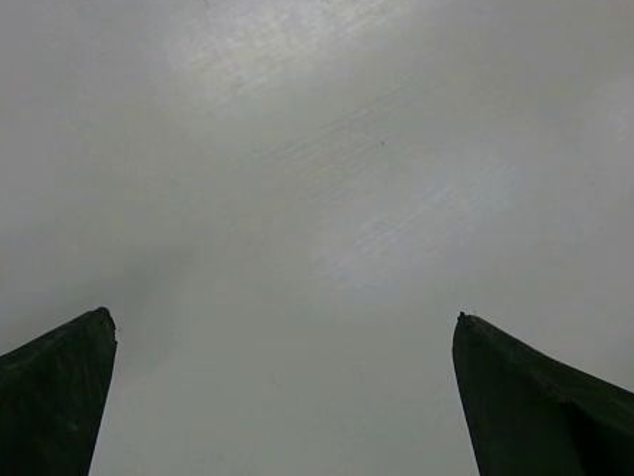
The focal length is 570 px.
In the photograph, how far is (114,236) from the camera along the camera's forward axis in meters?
0.29

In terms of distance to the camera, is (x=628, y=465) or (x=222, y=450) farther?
(x=222, y=450)

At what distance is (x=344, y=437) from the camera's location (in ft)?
1.23

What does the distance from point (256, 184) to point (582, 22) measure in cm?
24.4

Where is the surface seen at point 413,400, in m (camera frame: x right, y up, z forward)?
(0.067, -0.113, 0.389)

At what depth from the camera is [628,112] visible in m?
0.41

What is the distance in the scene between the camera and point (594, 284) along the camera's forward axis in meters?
0.43

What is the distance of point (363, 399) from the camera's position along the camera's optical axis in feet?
1.23

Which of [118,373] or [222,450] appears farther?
[222,450]

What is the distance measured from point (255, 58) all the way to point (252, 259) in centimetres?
11.0

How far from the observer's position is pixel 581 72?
1.256 ft

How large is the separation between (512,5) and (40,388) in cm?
34.8

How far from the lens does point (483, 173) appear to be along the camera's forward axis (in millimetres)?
371

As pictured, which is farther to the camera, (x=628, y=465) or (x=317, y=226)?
(x=317, y=226)

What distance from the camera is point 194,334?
322mm

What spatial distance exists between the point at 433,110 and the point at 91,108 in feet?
0.64

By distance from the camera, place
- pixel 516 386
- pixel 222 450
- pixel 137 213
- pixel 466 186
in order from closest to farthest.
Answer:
pixel 516 386
pixel 137 213
pixel 222 450
pixel 466 186

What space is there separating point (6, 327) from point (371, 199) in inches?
8.39

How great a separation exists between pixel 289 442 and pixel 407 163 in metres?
0.19

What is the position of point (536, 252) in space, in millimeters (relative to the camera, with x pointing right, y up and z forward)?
(157, -10, 401)

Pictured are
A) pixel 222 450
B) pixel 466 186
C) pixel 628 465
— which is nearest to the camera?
pixel 628 465

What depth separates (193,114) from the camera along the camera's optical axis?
29.7cm

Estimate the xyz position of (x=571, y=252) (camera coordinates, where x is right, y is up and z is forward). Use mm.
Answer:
(187, -11, 414)
